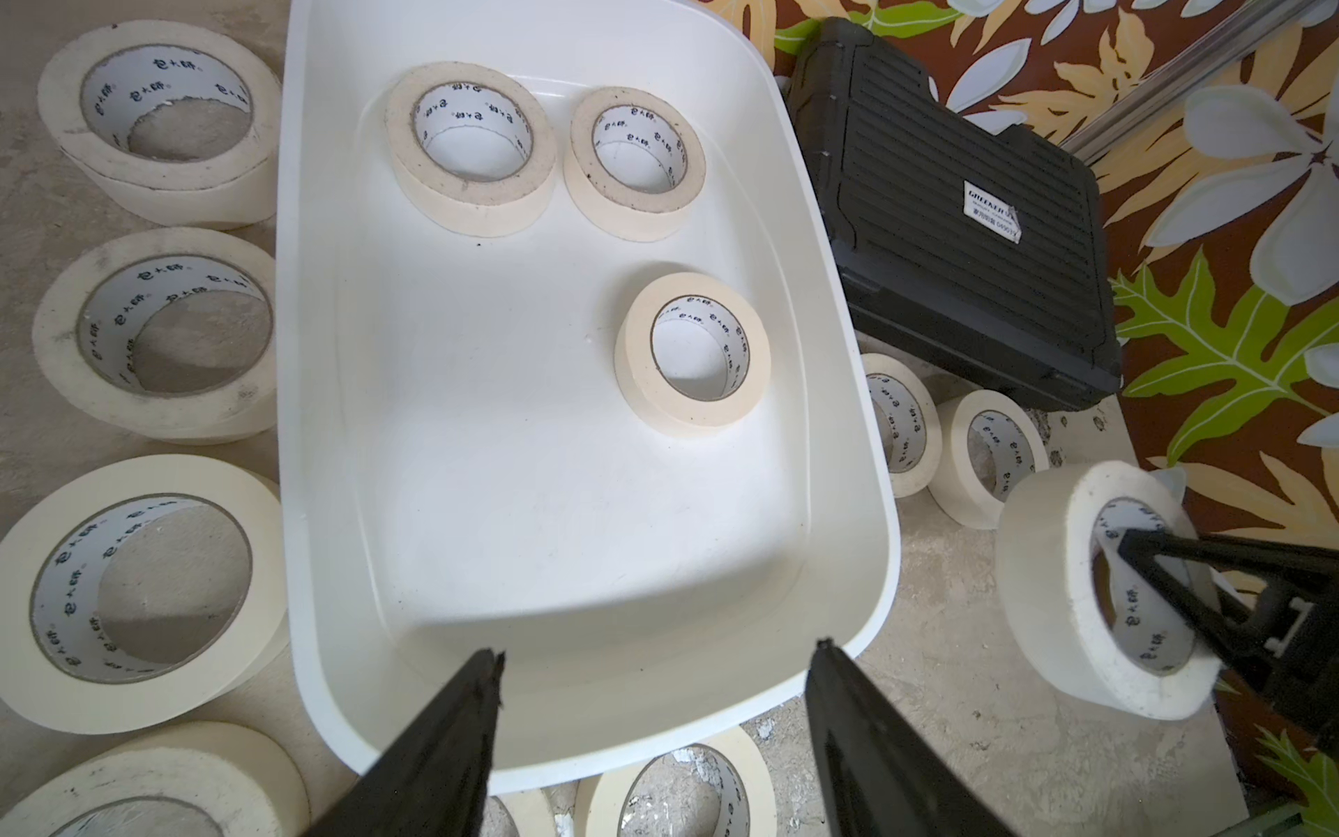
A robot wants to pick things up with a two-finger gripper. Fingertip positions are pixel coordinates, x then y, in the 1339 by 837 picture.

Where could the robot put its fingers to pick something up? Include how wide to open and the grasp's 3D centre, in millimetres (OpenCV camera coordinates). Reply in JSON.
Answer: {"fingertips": [[545, 123], [623, 161]], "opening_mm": 69, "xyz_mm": [-67, -212, 396]}

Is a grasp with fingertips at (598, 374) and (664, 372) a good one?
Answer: Yes

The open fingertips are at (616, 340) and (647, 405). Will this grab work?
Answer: No

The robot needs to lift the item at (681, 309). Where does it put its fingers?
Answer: [[707, 379], [743, 439]]

